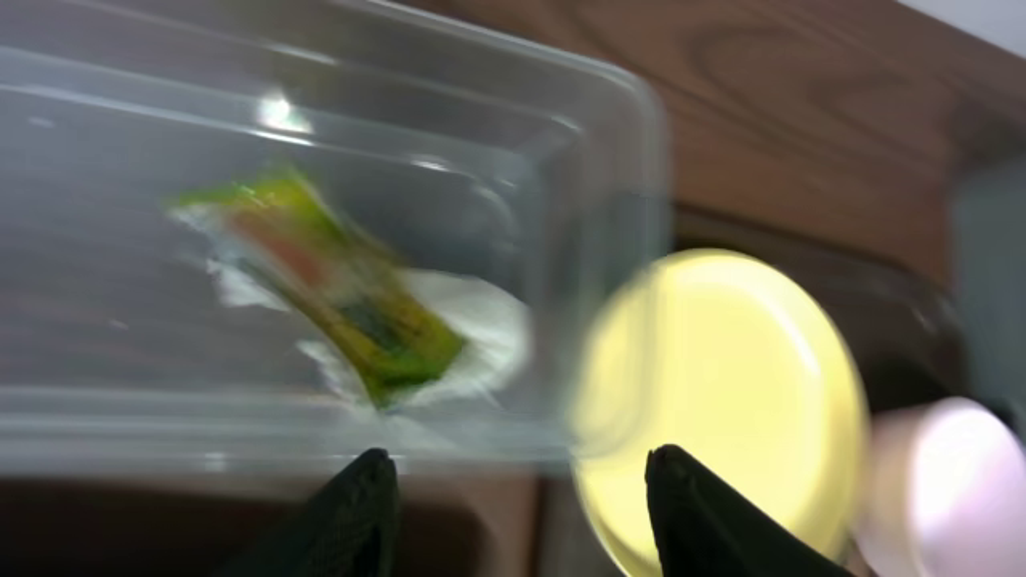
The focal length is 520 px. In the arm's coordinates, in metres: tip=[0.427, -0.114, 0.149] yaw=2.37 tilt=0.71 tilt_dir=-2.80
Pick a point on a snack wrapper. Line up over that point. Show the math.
Snack wrapper: at (321, 289)
Going straight down, the gripper lands at: (396, 417)
Gap right in the picture ≈ -0.034 m
Gap up in the picture ≈ 0.049 m
Picture right, in the arm's axes = (cos(yaw), sin(yaw)) = (cos(2.37), sin(2.37)) = (-0.717, 0.697)
Picture up, in the arm's axes = (-sin(yaw), cos(yaw)) = (-0.697, -0.717)
Move = gap right × picture right + gap up × picture up = -0.034 × (-0.717, 0.697) + 0.049 × (-0.697, -0.717) = (-0.010, -0.059) m
Goal = tip + move = (0.427, -0.114) + (-0.010, -0.059) = (0.417, -0.173) m
Distance to move = √((-0.010)² + (-0.059)²) = 0.060 m
Lined up already (within 0.02 m)? 0.060 ≥ 0.02, so no
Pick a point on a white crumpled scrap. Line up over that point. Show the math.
White crumpled scrap: at (480, 327)
Going straight down, the gripper lands at: (396, 417)
Gap right in the picture ≈ 0.029 m
Gap up in the picture ≈ 0.038 m
Picture right, in the arm's axes = (cos(yaw), sin(yaw)) = (cos(2.37), sin(2.37)) = (-0.717, 0.697)
Picture up, in the arm's axes = (-sin(yaw), cos(yaw)) = (-0.697, -0.717)
Move = gap right × picture right + gap up × picture up = 0.029 × (-0.717, 0.697) + 0.038 × (-0.697, -0.717) = (-0.047, -0.007) m
Goal = tip + move = (0.427, -0.114) + (-0.047, -0.007) = (0.380, -0.121) m
Distance to move = √((-0.047)² + (-0.007)²) = 0.048 m
Lined up already (within 0.02 m)? 0.048 ≥ 0.02, so no
